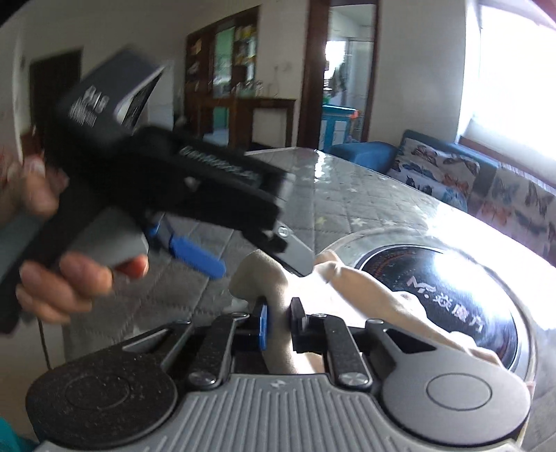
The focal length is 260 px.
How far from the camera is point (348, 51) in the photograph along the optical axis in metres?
3.29

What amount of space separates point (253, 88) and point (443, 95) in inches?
83.56

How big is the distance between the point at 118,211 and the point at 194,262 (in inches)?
4.57

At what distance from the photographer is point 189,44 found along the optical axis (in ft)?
11.86

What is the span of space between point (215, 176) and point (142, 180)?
3.6 centimetres

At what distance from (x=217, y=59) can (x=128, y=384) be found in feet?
16.70

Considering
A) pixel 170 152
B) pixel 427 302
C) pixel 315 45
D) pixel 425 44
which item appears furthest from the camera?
pixel 315 45

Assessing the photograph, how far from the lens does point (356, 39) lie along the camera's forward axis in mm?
3097

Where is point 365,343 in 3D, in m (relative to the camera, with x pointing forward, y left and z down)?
(0.084, -0.032, 0.037)

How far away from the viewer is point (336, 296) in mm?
235

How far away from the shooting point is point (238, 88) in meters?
2.63

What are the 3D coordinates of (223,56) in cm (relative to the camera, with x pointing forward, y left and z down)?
(371.5, 98.9, -333.0)

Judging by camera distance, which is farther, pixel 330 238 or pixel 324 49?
pixel 324 49

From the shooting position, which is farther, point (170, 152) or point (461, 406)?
point (170, 152)

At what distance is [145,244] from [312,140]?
2919 mm

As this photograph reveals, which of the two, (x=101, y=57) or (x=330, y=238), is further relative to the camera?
(x=101, y=57)

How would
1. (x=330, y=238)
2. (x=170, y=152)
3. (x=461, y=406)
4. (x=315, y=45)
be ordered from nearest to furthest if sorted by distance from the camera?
(x=461, y=406), (x=170, y=152), (x=330, y=238), (x=315, y=45)

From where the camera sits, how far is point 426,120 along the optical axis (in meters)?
1.63

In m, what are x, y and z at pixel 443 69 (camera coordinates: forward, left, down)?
(1.333, -1.265, -1.311)

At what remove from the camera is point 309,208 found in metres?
0.42

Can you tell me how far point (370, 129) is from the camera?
202.5 centimetres

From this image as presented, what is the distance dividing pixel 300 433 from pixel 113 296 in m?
0.26

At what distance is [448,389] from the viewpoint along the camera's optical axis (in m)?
0.04
